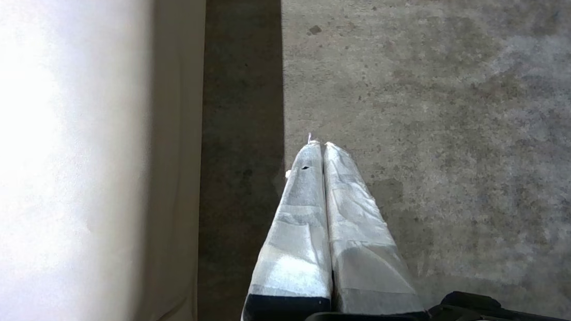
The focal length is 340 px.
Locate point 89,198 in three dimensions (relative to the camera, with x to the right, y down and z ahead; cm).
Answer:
(-12.0, 2.3, 20.4)

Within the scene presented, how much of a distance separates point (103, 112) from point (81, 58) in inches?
1.47

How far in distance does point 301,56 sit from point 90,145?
54.7 cm

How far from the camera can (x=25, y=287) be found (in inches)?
7.49

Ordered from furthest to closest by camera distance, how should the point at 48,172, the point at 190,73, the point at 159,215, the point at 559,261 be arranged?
the point at 559,261
the point at 190,73
the point at 159,215
the point at 48,172

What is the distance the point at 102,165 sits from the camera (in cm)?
20.9

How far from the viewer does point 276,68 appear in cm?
68.5

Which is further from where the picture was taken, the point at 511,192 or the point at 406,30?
the point at 406,30

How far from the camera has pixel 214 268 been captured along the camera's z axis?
0.60 m

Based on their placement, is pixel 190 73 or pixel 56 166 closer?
pixel 56 166

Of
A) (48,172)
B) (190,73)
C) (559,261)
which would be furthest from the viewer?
(559,261)

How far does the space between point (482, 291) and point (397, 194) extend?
0.24 m

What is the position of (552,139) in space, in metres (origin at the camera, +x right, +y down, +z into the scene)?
(0.548, -0.044, 0.676)

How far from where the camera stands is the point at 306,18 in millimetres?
710

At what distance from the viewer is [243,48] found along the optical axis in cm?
69.0

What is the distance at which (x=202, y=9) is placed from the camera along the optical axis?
0.50 m

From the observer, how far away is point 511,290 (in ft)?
2.02

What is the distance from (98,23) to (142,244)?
14.7cm

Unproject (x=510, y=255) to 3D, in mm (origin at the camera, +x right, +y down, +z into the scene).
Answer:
(434, 183, 627)

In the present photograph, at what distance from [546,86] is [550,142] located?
0.405 ft

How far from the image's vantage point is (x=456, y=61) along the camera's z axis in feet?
2.31

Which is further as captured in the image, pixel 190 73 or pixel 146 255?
pixel 190 73
